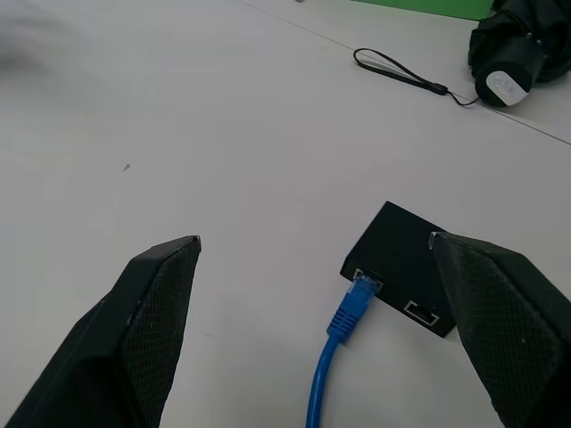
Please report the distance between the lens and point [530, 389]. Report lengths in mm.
62 millimetres

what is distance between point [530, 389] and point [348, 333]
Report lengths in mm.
94 millimetres

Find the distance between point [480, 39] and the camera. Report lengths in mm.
287 millimetres

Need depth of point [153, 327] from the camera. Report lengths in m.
0.068 metres

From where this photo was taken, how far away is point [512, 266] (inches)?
2.9 inches

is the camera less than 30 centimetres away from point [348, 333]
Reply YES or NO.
YES

